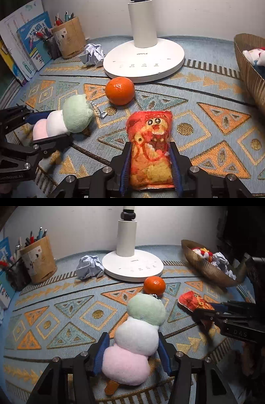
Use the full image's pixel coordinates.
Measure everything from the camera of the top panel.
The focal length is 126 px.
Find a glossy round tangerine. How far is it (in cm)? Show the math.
Position in the image: (120, 91)
Edges: (106, 96), (134, 86)
Size in the image = √((134 − 106)² + (96 − 86)²) = 30 px
Real size ≈ 3.8 cm
Distance from the camera = focal length × real size / size in the image = 126 × 3.8 / 30 = 16.0 cm
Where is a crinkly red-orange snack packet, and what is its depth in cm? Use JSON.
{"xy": [150, 148], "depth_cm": 10.4}
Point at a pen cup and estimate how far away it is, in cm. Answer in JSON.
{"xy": [70, 36], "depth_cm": 25.7}
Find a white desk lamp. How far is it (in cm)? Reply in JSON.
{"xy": [143, 65], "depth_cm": 19.4}
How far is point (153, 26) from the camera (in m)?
0.203
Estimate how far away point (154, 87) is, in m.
0.184
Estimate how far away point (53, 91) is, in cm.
22.0
